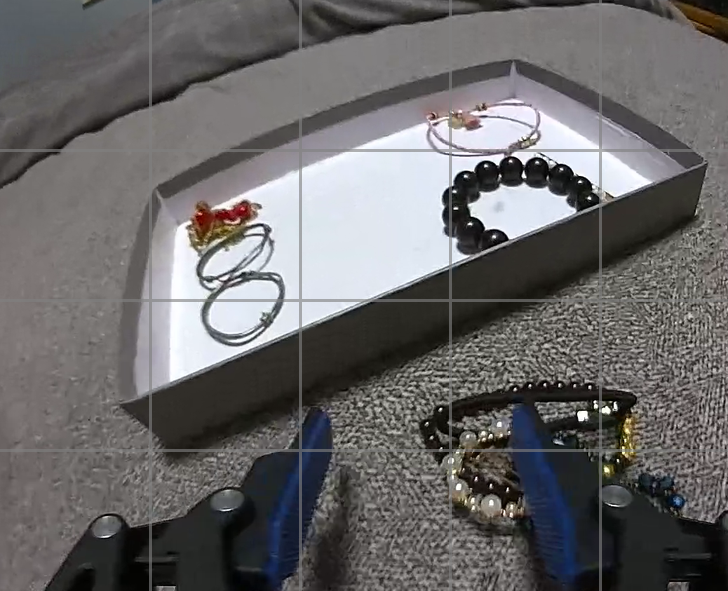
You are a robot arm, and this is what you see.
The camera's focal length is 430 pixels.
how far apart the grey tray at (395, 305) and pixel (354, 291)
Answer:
around 5.5 cm
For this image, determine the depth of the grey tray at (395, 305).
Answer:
around 15.1 cm
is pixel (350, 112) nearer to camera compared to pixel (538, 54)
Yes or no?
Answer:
yes
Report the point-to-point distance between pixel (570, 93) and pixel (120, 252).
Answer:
around 34.7 cm
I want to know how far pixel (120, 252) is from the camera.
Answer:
around 29.3 cm
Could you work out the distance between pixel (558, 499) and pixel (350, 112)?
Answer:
around 28.2 cm
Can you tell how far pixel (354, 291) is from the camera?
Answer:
around 20.4 cm
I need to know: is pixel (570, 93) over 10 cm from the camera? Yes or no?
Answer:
yes
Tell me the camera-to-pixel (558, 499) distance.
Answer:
around 7.1 cm
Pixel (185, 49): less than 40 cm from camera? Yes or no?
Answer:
no
